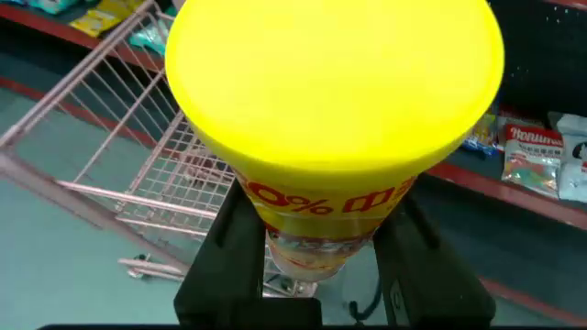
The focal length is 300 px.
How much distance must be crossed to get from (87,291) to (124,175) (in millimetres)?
421

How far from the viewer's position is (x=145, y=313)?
3.135ft

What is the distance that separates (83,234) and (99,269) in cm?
15.4

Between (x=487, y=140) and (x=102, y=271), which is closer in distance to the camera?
(x=487, y=140)

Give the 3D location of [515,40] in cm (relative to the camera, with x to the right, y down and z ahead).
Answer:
(53.8, -32.0, 71.8)

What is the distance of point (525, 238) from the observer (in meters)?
1.048

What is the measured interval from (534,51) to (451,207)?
55.2 centimetres

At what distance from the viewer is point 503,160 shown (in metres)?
0.698

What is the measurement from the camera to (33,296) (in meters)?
0.962

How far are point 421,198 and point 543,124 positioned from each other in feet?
1.378

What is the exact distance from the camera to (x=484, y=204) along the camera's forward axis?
109.2 cm

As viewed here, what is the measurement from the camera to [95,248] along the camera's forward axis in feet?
3.401

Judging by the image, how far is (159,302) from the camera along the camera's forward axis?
0.972 m

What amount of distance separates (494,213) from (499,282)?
245mm

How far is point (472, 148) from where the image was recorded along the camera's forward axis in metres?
0.711

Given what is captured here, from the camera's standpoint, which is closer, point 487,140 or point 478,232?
point 487,140

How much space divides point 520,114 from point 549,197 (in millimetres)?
248

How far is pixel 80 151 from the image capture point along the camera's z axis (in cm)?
123.3

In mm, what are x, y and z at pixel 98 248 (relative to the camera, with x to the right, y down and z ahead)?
(-685, 268, 1037)

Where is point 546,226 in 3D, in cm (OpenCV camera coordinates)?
(91.1, 19.7, 107.5)

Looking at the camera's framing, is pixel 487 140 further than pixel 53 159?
No
